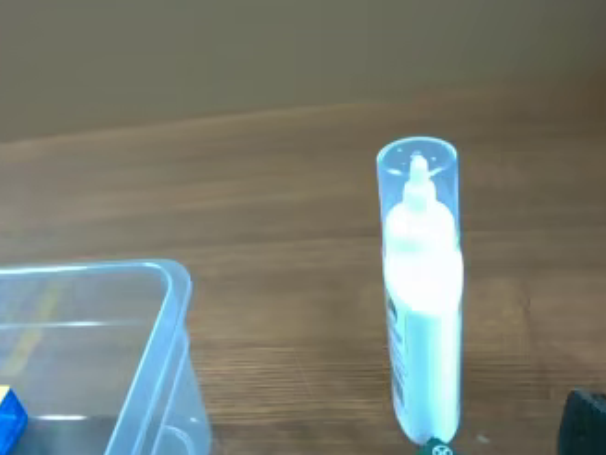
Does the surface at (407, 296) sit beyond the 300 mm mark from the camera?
Nope.
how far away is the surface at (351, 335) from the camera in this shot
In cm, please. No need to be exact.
34 cm.
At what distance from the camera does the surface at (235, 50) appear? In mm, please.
576 mm.
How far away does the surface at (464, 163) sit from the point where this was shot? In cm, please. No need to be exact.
47 cm.
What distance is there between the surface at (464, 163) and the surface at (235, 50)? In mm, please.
251 mm.
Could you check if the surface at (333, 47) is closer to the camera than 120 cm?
Yep.
